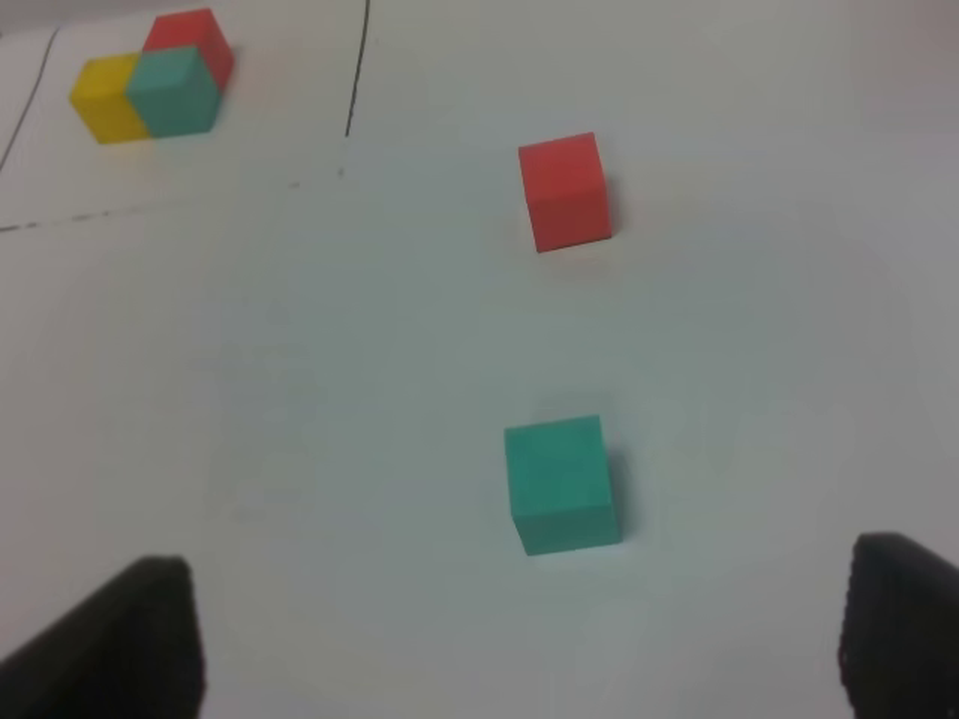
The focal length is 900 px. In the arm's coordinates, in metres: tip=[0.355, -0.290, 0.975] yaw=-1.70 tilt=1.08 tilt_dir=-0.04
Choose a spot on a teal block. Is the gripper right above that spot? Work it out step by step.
Teal block: pixel (562, 483)
Going straight down, the gripper lands: below the picture
Error right in the picture ~ -0.003 m
Error up in the picture ~ 0.132 m
Picture right, in the arm's axes = (cos(yaw), sin(yaw)) = (cos(-1.70), sin(-1.70)) = (-0.129, -0.992)
Picture up, in the arm's axes = (-sin(yaw), cos(yaw)) = (0.992, -0.129)
Move = error right * picture right + error up * picture up = -0.003 * (-0.129, -0.992) + 0.132 * (0.992, -0.129) = (0.131, -0.014) m
Goal = tip + move = (0.355, -0.290) + (0.131, -0.014) = (0.486, -0.304) m
Distance to move = sqrt(0.131**2 + (-0.014)**2) = 0.132 m
Lined up (within 0.02 m)? 0.132 >= 0.02, so no
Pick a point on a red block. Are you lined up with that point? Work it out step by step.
Red block: pixel (565, 190)
Going straight down, the gripper lands: below the picture
Error right in the picture ~ 0.010 m
Error up in the picture ~ 0.295 m
Picture right, in the arm's axes = (cos(yaw), sin(yaw)) = (cos(-1.70), sin(-1.70)) = (-0.129, -0.992)
Picture up, in the arm's axes = (-sin(yaw), cos(yaw)) = (0.992, -0.129)
Move = error right * picture right + error up * picture up = 0.010 * (-0.129, -0.992) + 0.295 * (0.992, -0.129) = (0.291, -0.048) m
Goal = tip + move = (0.355, -0.290) + (0.291, -0.048) = (0.646, -0.338) m
Distance to move = sqrt(0.291**2 + (-0.048)**2) = 0.295 m
Lined up (within 0.02 m)? 0.295 >= 0.02, so no
